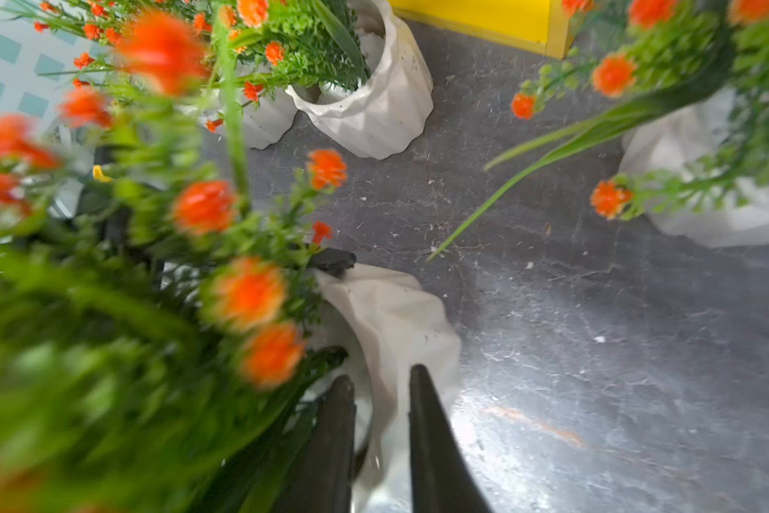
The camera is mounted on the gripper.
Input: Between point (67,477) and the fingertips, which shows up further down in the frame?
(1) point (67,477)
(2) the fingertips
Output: (1) point (67,477)
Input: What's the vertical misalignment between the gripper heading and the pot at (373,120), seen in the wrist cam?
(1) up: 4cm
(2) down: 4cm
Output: (1) up: 4cm
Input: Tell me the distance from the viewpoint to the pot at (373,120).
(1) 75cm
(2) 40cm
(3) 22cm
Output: (3) 22cm
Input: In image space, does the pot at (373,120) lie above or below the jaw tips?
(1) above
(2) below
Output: (1) above
